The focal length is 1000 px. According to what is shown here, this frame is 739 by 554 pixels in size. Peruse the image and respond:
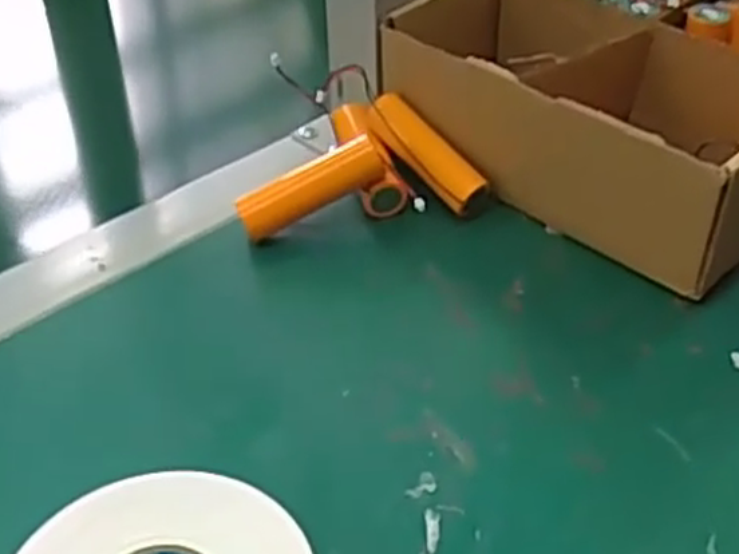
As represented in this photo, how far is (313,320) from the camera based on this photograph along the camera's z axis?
0.444 metres

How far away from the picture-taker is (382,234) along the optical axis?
489 millimetres

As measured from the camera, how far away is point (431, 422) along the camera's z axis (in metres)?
0.392

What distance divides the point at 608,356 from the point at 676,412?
3.9 centimetres

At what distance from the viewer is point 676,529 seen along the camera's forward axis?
35.5 cm

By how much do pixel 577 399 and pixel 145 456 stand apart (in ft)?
0.564

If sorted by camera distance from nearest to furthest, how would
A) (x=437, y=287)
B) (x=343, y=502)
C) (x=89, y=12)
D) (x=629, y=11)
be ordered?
(x=343, y=502) → (x=437, y=287) → (x=629, y=11) → (x=89, y=12)

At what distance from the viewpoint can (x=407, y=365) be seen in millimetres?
417

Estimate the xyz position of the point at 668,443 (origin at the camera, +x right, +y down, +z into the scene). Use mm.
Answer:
(117, 65, 384)

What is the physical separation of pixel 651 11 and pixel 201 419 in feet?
1.004

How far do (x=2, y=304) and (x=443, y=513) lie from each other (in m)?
0.223

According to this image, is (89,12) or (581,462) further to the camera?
(89,12)

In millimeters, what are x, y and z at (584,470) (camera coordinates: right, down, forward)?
(81, 73, 373)

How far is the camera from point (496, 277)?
0.457 metres

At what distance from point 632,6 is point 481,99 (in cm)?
10.8

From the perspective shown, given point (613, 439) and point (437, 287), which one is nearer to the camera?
point (613, 439)

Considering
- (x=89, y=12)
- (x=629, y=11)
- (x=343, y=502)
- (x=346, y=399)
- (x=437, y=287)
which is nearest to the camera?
(x=343, y=502)

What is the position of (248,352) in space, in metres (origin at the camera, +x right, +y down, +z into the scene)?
(-0.052, 0.033, 0.432)

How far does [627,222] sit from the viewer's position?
44.9 cm

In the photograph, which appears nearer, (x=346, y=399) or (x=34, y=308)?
(x=346, y=399)

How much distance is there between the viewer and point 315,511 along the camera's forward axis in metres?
0.362

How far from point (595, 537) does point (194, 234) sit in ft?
0.801

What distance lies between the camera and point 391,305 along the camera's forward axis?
0.448 m
